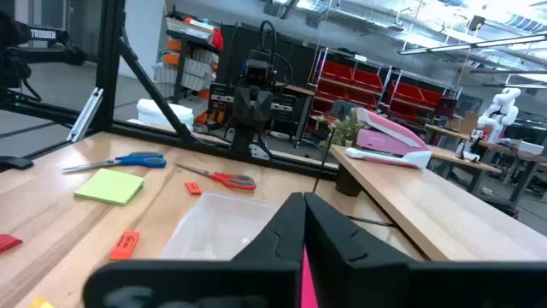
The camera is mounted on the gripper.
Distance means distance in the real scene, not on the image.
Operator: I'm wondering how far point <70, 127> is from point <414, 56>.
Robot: 502 centimeters
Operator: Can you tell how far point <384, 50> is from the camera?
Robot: 458 centimeters
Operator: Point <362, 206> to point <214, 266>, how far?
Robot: 69 centimeters
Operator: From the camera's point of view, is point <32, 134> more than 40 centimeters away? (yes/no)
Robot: yes
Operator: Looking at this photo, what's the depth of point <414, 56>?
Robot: 453 centimeters
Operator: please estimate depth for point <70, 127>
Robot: 70 centimeters
